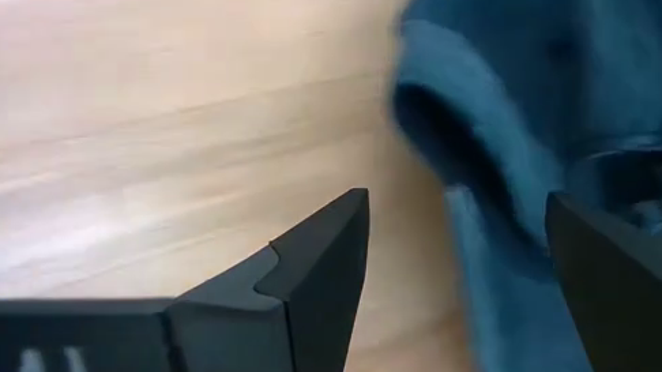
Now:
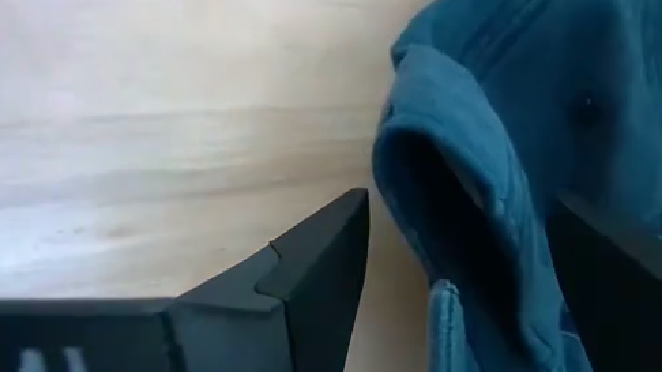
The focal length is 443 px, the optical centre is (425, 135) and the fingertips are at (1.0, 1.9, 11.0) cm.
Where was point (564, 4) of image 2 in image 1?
out of view
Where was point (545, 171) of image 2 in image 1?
[536, 100]
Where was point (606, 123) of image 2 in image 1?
[581, 54]
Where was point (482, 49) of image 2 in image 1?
[472, 9]
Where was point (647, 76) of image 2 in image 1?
[610, 9]
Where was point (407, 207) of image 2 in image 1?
[417, 139]
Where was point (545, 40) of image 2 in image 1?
out of view
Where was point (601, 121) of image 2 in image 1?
[577, 53]
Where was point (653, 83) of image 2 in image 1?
[614, 14]
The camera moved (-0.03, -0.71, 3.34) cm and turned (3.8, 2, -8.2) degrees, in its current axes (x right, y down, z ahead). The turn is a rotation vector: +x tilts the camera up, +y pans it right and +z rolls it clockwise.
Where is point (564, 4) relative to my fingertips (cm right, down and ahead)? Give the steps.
Same point in image 1: out of view, so can't triangulate
Estimated depth ≈ 15.6 cm
Right of the camera = (x − centre x) × depth ÷ focal length = (564 − 425) × 15.6 ÷ 443 = 4.9 cm
Down from the camera = (y − centre y) × depth ÷ focal length = (4 − 135) × 15.6 ÷ 443 = -4.6 cm
Offset = (right, down, depth) − fingertips = (4.9, -4.6, 15.6) − (1.0, 1.9, 11.0) = (3.9, -6.5, 4.6) cm
If I closed now, would that point be between the fingertips? no
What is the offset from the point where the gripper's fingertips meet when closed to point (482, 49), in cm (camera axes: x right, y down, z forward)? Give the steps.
Same point in image 1: (472, 9)
Lens distortion: small
Without the rotation = (472, 9) rotated by (-3.8, -2, 8.2) degrees = (471, 47)
Shift in x = 471 − 482 = -11 px
Pixels from centre = 471 − 425 = 46 px
Depth = (focal length × move right − pixels from centre × move ahead) ÷ shift = (443 × (-0.03) − 46 × 3.34) ÷ (-11) = (-13.29 − 153.64) ÷ (-11) = -166.93 ÷ (-11) = 15.2 cm
Right of the camera = (x − centre x) × depth ÷ focal length = (482 − 425) × 15.2 ÷ 443 = 2.0 cm
Down from the camera = (y − centre y) × depth ÷ focal length = (49 − 135) × 15.2 ÷ 443 = -3.0 cm
Offset = (right, down, depth) − fingertips = (2.0, -3.0, 15.2) − (1.0, 1.9, 11.0) = (1.0, -4.9, 4.2) cm
If I closed now, would that point be between the fingertips? no
